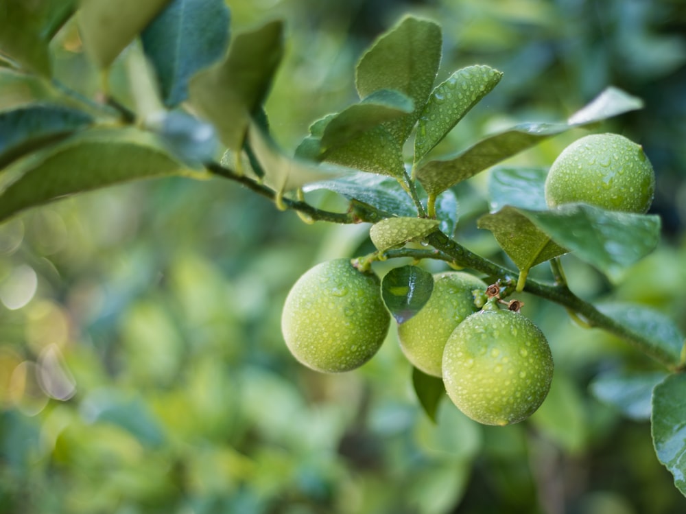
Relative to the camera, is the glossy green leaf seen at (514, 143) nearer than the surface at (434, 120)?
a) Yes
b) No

a)

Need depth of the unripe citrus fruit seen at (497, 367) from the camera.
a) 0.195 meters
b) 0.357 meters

b)

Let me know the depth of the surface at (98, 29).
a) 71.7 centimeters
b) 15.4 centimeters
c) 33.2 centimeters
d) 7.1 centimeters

c)

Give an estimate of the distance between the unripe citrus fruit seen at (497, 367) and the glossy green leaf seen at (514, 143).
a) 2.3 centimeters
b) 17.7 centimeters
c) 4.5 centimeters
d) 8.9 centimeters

d)

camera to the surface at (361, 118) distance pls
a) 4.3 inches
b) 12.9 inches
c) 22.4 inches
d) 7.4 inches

b)

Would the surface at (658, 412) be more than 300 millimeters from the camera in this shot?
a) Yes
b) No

a)

